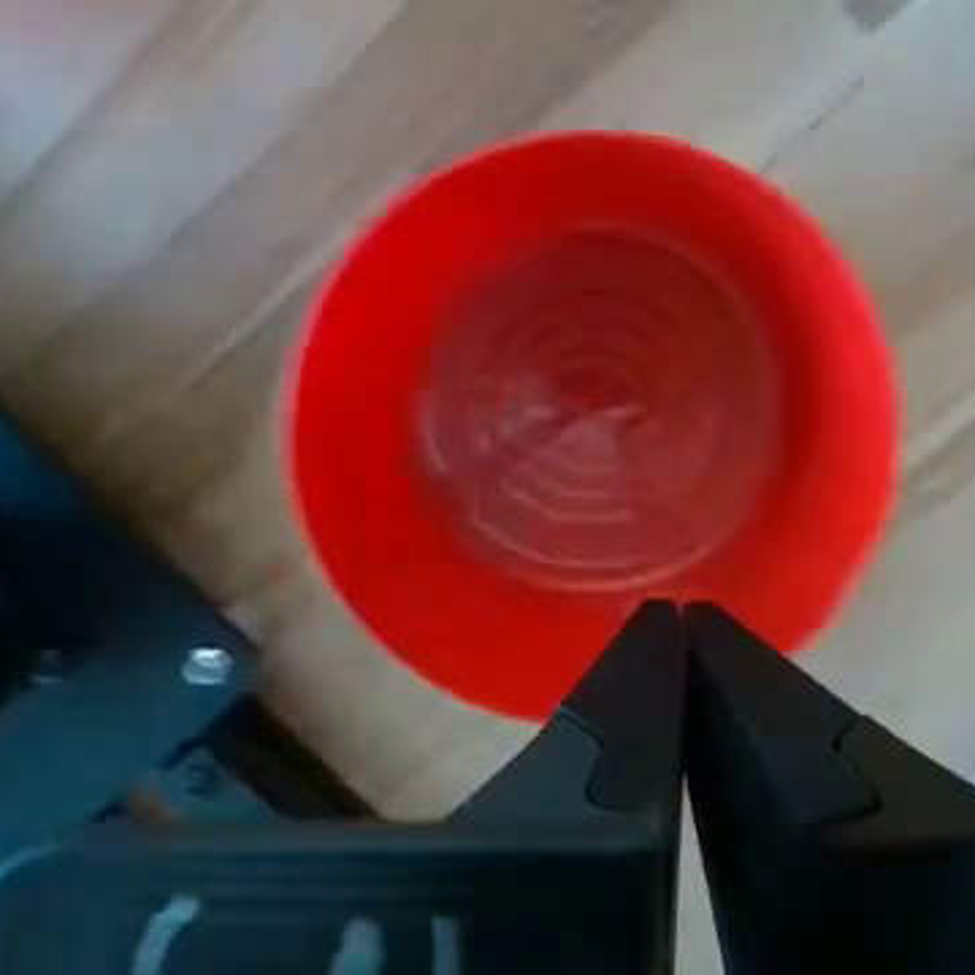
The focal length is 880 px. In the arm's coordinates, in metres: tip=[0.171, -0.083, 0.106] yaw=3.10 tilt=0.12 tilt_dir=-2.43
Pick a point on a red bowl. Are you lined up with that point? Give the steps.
Red bowl: at (591, 407)
Where the gripper would land: (613, 455)
Offset right in the image ≈ -0.004 m
Offset up in the image ≈ 0.012 m
Image right, in the arm's axes = (cos(yaw), sin(yaw)) = (cos(3.10), sin(3.10)) = (-0.999, 0.042)
Image up, in the arm's axes = (-sin(yaw), cos(yaw)) = (-0.042, -0.999)
Move = offset right × image right + offset up × image up = -0.004 × (-0.999, 0.042) + 0.012 × (-0.042, -0.999) = (0.003, -0.012) m
Goal = tip + move = (0.171, -0.083) + (0.003, -0.012) = (0.174, -0.095) m
Length of the move = √(0.003² + (-0.012)²) = 0.012 m
Lined up (within 0.02 m)? 0.012 < 0.02, so yes
